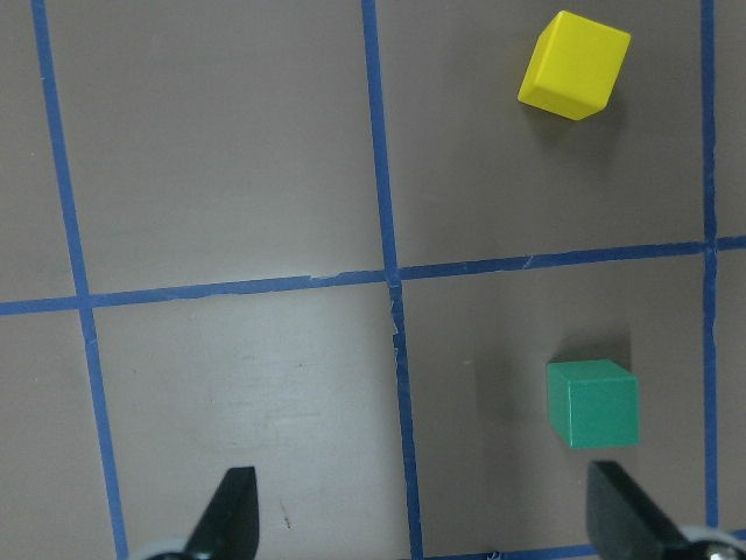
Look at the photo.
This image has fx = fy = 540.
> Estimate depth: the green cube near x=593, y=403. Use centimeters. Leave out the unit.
37.1
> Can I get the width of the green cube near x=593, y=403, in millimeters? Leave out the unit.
64
